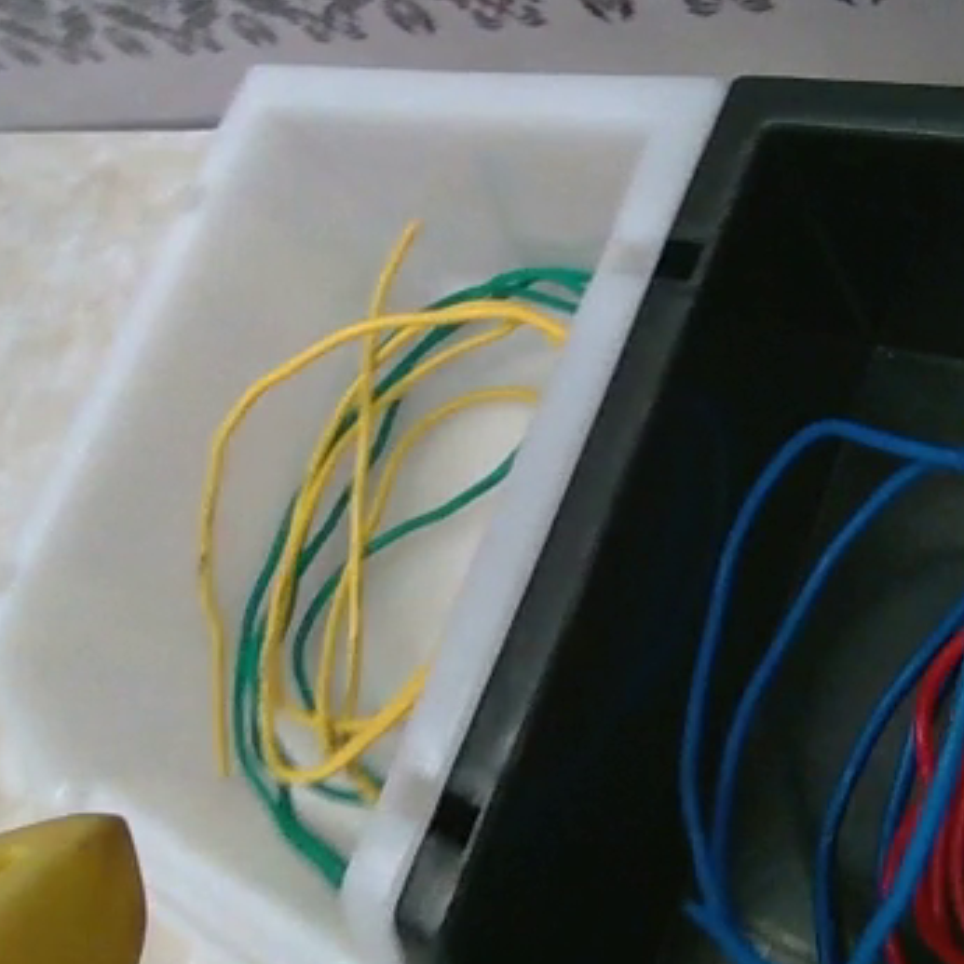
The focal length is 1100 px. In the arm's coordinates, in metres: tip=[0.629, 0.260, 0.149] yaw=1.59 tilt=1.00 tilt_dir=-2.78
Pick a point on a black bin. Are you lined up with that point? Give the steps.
Black bin: at (588, 613)
Going straight down, the gripper lands at: (885, 932)
Offset right in the image ≈ -0.022 m
Offset up in the image ≈ 0.041 m
Image right, in the arm's axes = (cos(yaw), sin(yaw)) = (cos(1.59), sin(1.59)) = (-0.019, 1.000)
Image up, in the arm's axes = (-sin(yaw), cos(yaw)) = (-1.000, -0.019)
Move = offset right × image right + offset up × image up = -0.022 × (-0.019, 1.000) + 0.041 × (-1.000, -0.019) = (-0.041, -0.023) m
New position = tip + move = (0.629, 0.260) + (-0.041, -0.023) = (0.588, 0.237) m
Distance to move = √((-0.041)² + (-0.023)²) = 0.047 m
Lined up (within 0.02 m)? 0.047 ≥ 0.02, so no
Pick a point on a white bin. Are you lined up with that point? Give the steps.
White bin: at (451, 90)
Going straight down, the gripper lands at: (885, 932)
Offset right in the image ≈ -0.046 m
Offset up in the image ≈ 0.148 m
Image right, in the arm's axes = (cos(yaw), sin(yaw)) = (cos(1.59), sin(1.59)) = (-0.019, 1.000)
Image up, in the arm's axes = (-sin(yaw), cos(yaw)) = (-1.000, -0.019)
Move = offset right × image right + offset up × image up = -0.046 × (-0.019, 1.000) + 0.148 × (-1.000, -0.019) = (-0.147, -0.049) m
New position = tip + move = (0.629, 0.260) + (-0.147, -0.049) = (0.482, 0.211) m
Distance to move = √((-0.147)² + (-0.049)²) = 0.155 m
Lined up (within 0.02 m)? 0.155 ≥ 0.02, so no
